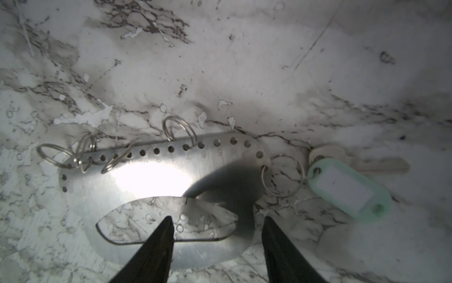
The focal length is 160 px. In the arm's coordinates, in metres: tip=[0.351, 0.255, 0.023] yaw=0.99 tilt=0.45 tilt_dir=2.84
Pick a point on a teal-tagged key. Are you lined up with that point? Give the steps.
Teal-tagged key: at (339, 185)
Spot straight below the gripper: (219, 216)
Offset right in the picture ≈ 0.073 m
Offset up in the picture ≈ 0.022 m
Picture right, in the arm's axes = (cos(yaw), sin(yaw)) = (cos(0.99), sin(0.99)) = (0.549, 0.836)
Picture up, in the arm's axes = (-sin(yaw), cos(yaw)) = (-0.836, 0.549)
Move = offset right · picture right + offset up · picture up = 0.073 · (0.549, 0.836) + 0.022 · (-0.836, 0.549) = (0.022, 0.073) m
Target = tip + move = (0.351, 0.255) + (0.022, 0.073) = (0.373, 0.328) m
Length of the move = √(0.022² + 0.073²) = 0.076 m
Lined up (within 0.02 m)? 0.076 ≥ 0.02, so no
